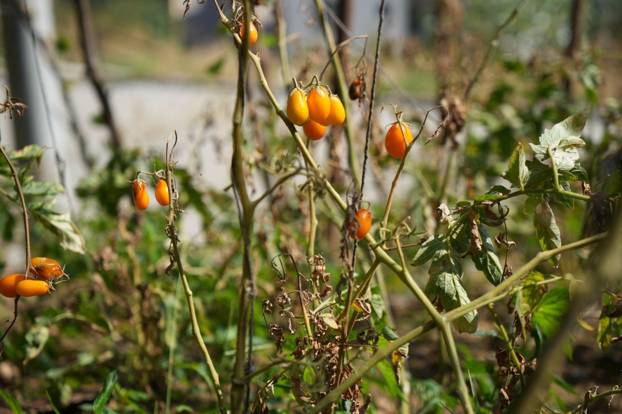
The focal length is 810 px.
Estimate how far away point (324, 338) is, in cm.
92.6
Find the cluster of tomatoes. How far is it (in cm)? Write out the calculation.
Position in the image: (315, 109)
Edges: (288, 95), (342, 123)
Span in pixels = √((342 - 288)² + (123 - 95)²) = 61 px
Physical span ≈ 6.5 cm
Distance = focal length · physical span / span in pixels = 810 · 6.5 / 61 = 86.3 cm
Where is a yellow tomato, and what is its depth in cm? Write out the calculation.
Position in the image: (297, 107)
Edges: (295, 88), (300, 125)
Span in pixels = √((300 - 295)² + (125 - 88)²) = 37 px
Physical span ≈ 3.9 cm
Distance = focal length · physical span / span in pixels = 810 · 3.9 / 37 = 85.4 cm
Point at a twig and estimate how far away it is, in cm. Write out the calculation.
Position in the image: (450, 318)
Edges: (311, 409), (604, 233)
Span in pixels = √((604 - 311)² + (409 - 233)²) = 342 px
Physical span ≈ 35.8 cm
Distance = focal length · physical span / span in pixels = 810 · 35.8 / 342 = 84.8 cm
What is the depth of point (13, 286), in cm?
90.2
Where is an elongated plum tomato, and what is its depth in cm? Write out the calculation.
Position in the image: (319, 104)
Edges: (316, 86), (321, 124)
Span in pixels = √((321 - 316)² + (124 - 86)²) = 38 px
Physical span ≈ 4.1 cm
Distance = focal length · physical span / span in pixels = 810 · 4.1 / 38 = 87.4 cm
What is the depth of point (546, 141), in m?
0.91
